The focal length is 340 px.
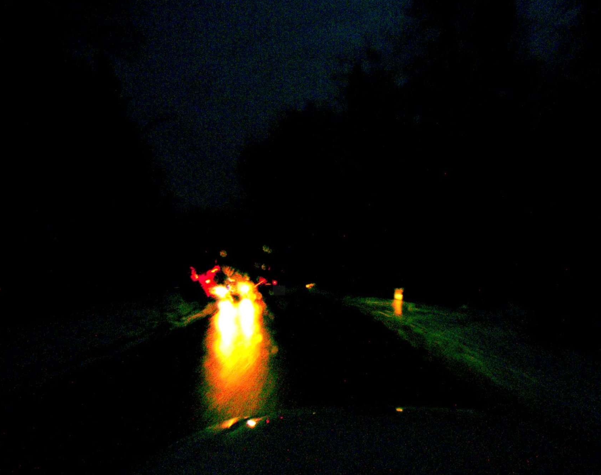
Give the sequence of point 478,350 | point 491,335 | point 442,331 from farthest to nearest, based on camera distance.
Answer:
1. point 491,335
2. point 442,331
3. point 478,350

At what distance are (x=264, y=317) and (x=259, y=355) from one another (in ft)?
22.2

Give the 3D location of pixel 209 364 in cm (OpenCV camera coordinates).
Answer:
(-174, 240, 683)

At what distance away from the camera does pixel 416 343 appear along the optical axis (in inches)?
259

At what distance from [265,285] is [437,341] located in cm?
2312

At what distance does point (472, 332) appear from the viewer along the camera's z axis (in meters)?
9.48

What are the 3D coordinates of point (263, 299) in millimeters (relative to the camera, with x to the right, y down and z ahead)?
(-3086, 5089, 29236)

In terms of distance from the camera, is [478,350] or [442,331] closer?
[478,350]

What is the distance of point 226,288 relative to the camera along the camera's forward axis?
27317 mm

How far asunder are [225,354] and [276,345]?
108 cm

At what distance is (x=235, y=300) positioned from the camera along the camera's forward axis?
89.1 feet

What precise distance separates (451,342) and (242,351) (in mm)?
4686

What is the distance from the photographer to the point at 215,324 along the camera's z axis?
13.0m

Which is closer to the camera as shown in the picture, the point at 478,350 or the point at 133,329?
the point at 478,350

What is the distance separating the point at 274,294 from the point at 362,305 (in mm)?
14674

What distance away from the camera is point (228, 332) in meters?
10.8

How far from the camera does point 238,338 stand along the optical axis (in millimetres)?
9392

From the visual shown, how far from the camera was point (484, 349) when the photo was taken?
7.04 metres

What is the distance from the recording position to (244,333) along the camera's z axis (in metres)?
10.3

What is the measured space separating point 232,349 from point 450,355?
4.77 meters

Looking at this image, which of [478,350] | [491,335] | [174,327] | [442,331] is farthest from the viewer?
[174,327]

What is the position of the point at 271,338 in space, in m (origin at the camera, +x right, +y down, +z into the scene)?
(-0.75, 2.57, 8.96)

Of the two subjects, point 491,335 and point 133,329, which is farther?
point 133,329
